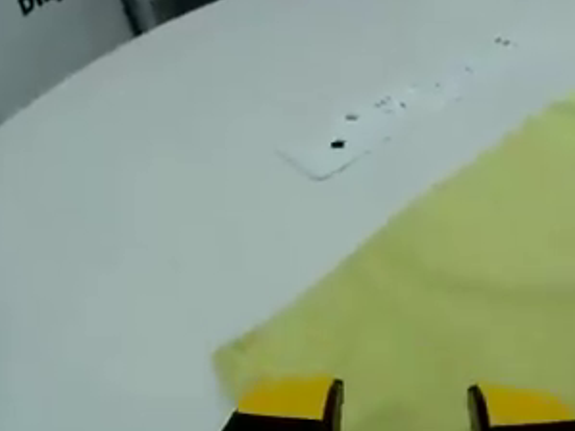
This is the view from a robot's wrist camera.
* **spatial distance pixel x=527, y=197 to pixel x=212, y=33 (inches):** 20
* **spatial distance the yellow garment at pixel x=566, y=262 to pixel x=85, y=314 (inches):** 11
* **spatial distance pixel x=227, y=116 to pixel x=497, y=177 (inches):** 9
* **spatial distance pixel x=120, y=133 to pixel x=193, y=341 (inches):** 11
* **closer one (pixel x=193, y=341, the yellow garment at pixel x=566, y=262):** yellow garment at pixel x=566, y=262
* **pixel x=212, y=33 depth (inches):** 22
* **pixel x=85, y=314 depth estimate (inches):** 9
